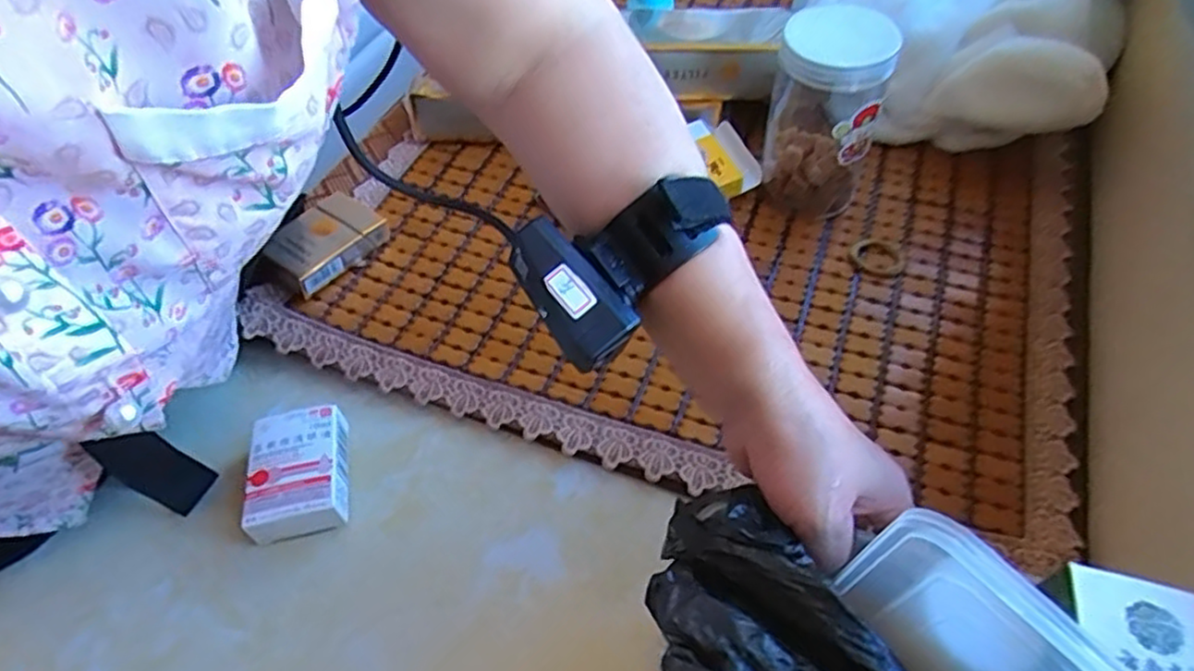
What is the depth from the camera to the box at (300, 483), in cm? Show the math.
Edge pixels: (295, 409), (295, 538)
Real span parallel to the image plane ~ 8.5 cm
Span in pixels = 538 - 409 = 129 px
Focal length ~ 690 px
Depth = focal length * real span / span in pixels = 690 * 8.5 / 129 = 45.5 cm
